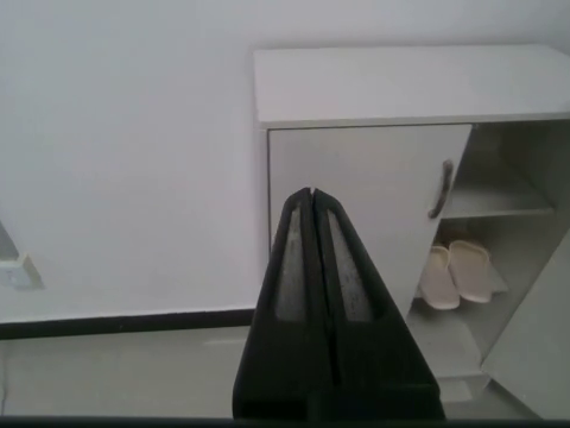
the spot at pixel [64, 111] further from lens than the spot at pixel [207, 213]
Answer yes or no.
no
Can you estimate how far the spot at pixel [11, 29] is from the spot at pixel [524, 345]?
about 39.0 inches
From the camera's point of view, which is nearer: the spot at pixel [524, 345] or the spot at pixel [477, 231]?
the spot at pixel [524, 345]
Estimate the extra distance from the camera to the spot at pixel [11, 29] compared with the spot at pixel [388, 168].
about 4.2 inches
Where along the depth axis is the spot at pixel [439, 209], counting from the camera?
about 19.5 inches
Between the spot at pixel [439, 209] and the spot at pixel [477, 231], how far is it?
about 15.8 inches
